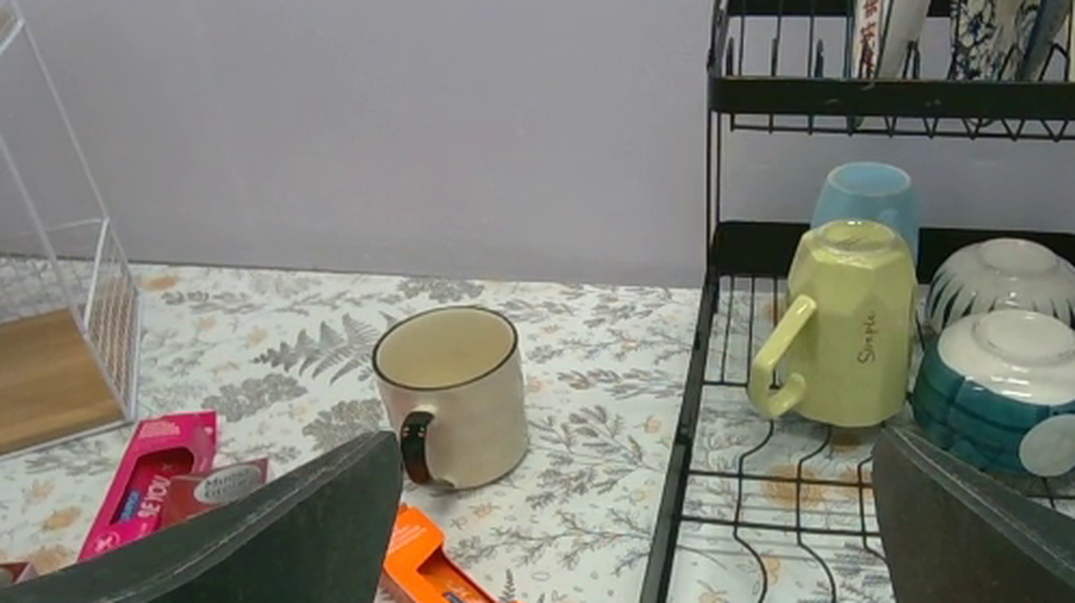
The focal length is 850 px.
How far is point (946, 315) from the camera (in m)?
0.60
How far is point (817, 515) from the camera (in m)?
0.49
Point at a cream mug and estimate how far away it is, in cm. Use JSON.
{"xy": [427, 367], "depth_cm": 54.2}
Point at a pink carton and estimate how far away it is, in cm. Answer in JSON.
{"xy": [177, 442], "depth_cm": 53.6}
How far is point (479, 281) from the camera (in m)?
0.76
